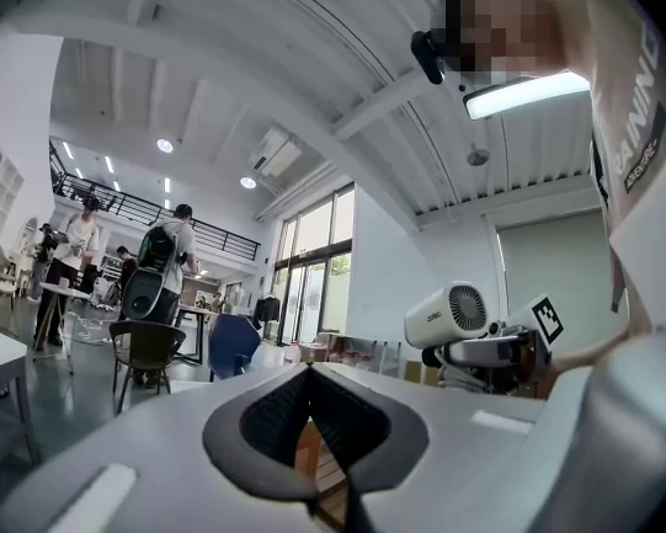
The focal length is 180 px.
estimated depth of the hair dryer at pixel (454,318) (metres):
0.2
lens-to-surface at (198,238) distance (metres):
5.3
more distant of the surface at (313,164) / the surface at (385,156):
surface at (313,164)
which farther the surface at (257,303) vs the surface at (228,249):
surface at (228,249)
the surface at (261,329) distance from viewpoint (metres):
5.5
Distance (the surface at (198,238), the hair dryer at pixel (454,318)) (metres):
7.0
